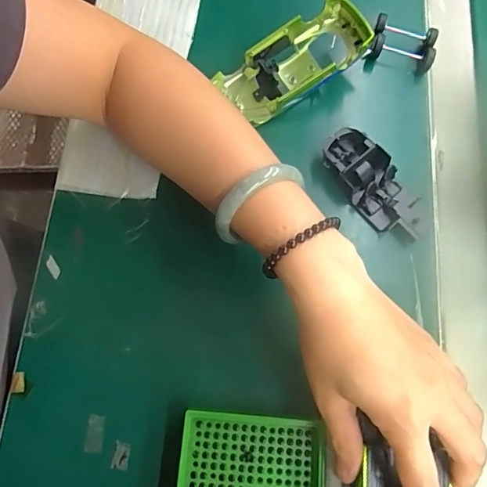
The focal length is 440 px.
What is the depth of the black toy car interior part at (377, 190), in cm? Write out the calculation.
Opposite edges: (339, 129), (415, 240)
Real size ~ 10.7 cm
Size in pixels = sqrt((415 - 339)**2 + (240 - 129)**2) = 135 px
Depth = focal length * real size / size in pixels = 440 * 10.7 / 135 = 34.9 cm
